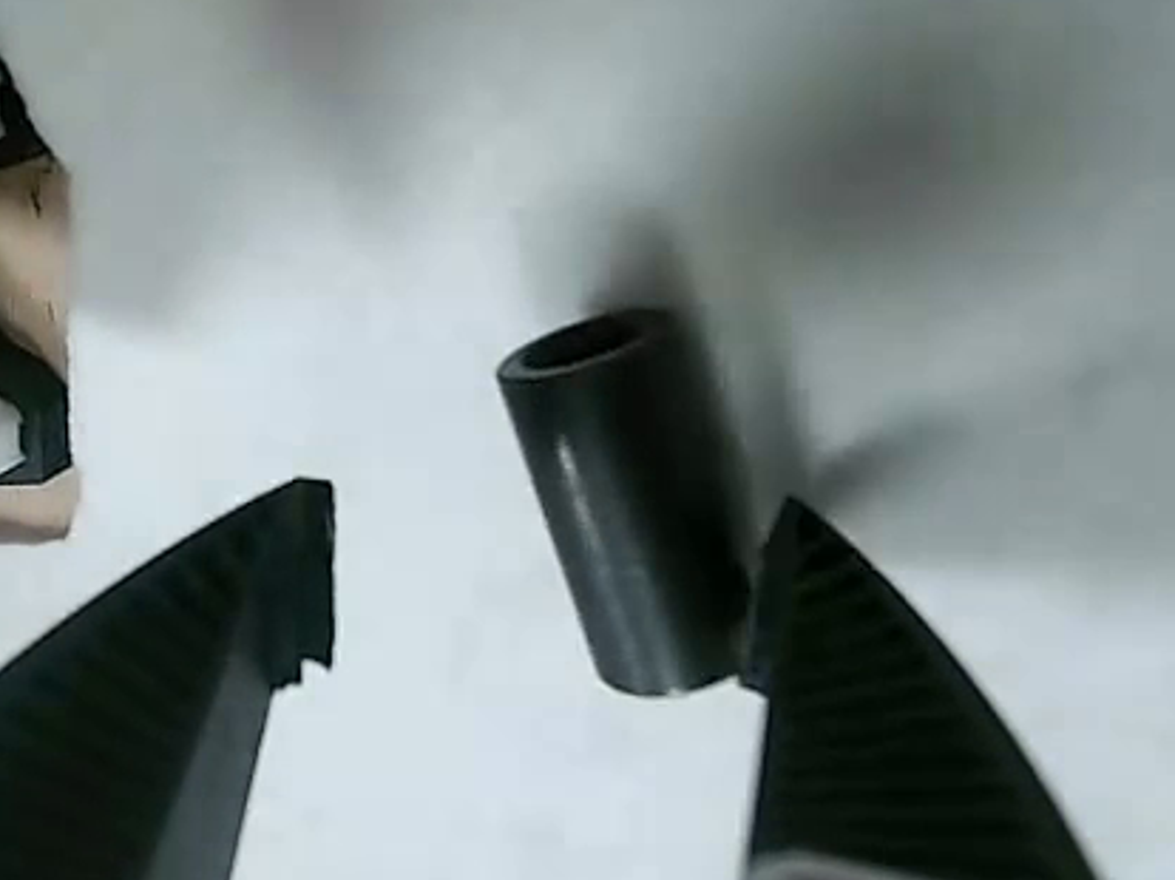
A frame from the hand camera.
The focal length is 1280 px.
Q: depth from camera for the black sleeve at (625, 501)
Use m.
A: Roughly 0.128 m.
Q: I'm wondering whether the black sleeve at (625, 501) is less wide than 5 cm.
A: Yes
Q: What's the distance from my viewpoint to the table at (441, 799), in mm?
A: Somewhere near 177 mm.
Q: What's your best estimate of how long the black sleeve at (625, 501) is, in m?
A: Estimated 0.039 m.
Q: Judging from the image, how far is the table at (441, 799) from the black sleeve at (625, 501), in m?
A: approx 0.071 m
